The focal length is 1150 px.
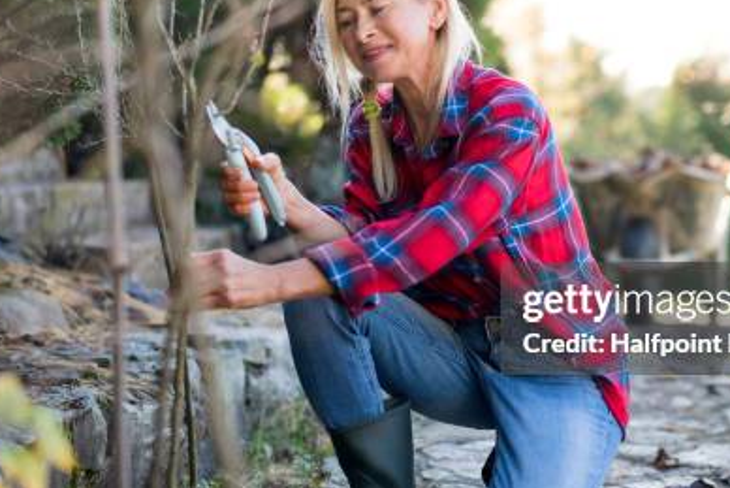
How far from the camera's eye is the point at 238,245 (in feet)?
20.9

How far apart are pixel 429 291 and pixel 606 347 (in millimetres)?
431

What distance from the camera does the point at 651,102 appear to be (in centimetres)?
2359

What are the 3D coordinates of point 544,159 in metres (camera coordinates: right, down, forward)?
(0.37, -0.17, 2.32)

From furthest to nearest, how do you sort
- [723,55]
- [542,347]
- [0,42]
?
1. [723,55]
2. [0,42]
3. [542,347]

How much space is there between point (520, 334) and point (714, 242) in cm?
556

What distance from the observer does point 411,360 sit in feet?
8.13

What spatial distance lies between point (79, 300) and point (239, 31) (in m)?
2.11

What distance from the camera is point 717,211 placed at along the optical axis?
7472 millimetres

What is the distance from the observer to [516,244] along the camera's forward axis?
2321mm

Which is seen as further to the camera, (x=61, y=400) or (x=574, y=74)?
(x=574, y=74)

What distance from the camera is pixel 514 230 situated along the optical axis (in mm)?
2320

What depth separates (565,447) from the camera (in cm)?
226

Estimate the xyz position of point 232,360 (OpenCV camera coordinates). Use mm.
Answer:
(-384, 337, 3358)

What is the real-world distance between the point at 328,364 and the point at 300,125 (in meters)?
4.94

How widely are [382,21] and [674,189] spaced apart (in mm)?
5513

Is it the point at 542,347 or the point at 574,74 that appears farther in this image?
the point at 574,74

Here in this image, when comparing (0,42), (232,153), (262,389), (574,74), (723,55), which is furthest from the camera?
(574,74)

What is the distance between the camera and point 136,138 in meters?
2.17

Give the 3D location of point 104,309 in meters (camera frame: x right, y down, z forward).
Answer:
(-0.84, 0.21, 3.73)

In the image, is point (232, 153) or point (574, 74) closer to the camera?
point (232, 153)

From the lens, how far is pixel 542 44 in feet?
67.2

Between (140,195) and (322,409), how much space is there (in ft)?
13.6
